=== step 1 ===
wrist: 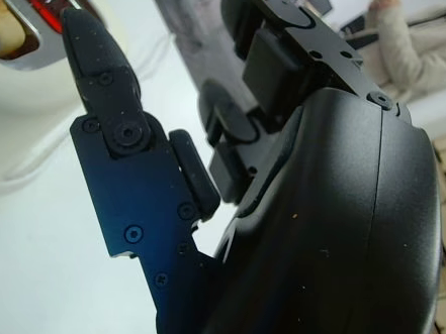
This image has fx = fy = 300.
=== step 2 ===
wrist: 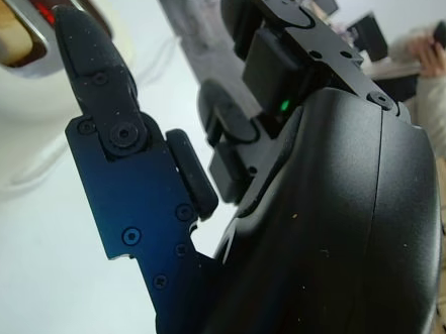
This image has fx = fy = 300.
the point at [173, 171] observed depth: 7.8 centimetres
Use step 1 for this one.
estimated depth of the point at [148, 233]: 7.3 centimetres
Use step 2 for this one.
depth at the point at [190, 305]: 6.8 centimetres
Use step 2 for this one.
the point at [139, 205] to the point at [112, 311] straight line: 26.8 centimetres
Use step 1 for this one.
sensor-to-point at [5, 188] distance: 25.0 centimetres
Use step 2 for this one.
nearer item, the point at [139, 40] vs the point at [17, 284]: the point at [17, 284]
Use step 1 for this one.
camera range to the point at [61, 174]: 29.7 centimetres
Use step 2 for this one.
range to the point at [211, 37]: 237.3 centimetres
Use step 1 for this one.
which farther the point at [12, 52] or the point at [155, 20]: the point at [155, 20]
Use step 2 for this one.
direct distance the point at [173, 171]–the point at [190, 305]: 3.2 centimetres
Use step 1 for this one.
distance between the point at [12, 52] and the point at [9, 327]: 20.4 centimetres
